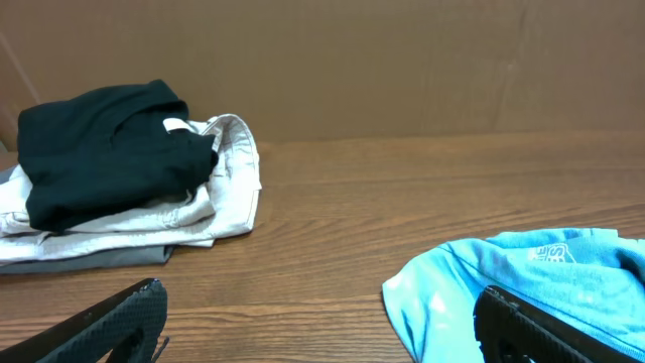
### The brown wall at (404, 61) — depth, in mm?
About 546 mm.

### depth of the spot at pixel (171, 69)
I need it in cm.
52.8 cm or so.

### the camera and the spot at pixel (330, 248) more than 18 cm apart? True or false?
True

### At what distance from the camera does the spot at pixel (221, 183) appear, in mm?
Depth: 446 mm.

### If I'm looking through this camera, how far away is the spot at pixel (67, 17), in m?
Close to 0.477 m.

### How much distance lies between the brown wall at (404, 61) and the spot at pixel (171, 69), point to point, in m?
My estimate is 0.383 m.

